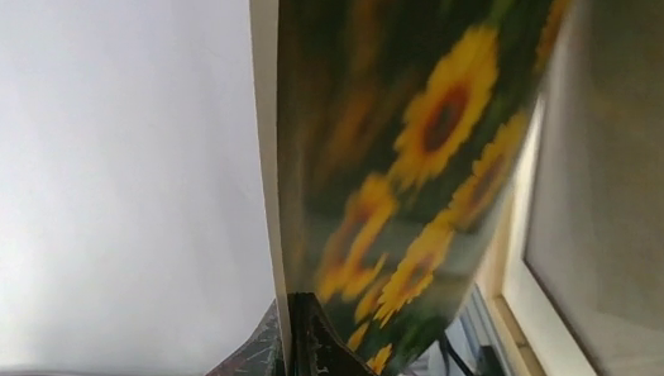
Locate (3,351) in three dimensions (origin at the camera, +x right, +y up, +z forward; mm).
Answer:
(-483, -239, 764)

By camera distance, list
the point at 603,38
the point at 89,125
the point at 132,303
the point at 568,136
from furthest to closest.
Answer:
1. the point at 132,303
2. the point at 89,125
3. the point at 568,136
4. the point at 603,38

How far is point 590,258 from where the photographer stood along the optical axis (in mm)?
305

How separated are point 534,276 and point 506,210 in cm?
6.1

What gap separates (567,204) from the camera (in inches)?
12.96

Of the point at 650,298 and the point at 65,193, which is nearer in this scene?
the point at 650,298

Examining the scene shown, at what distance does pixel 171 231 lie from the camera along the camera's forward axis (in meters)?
0.670

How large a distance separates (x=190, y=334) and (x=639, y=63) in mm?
671

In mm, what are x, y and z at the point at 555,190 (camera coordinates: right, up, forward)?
(139, -2, 344)

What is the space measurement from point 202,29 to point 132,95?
10.6 centimetres

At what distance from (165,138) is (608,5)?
1.515 ft

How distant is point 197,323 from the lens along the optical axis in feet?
2.472

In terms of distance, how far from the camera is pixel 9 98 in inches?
22.40

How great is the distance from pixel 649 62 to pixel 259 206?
1.585 feet

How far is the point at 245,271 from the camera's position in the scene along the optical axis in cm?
71.1

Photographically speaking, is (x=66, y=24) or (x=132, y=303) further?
(x=132, y=303)

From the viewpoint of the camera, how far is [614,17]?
26.8 cm

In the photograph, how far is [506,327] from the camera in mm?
417

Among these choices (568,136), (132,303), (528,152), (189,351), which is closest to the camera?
(568,136)

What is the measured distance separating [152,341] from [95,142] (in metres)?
0.319

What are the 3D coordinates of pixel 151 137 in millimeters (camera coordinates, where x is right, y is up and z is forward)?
(-200, 56, 602)

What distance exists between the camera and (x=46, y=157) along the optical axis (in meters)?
0.607

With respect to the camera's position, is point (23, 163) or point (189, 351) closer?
point (23, 163)
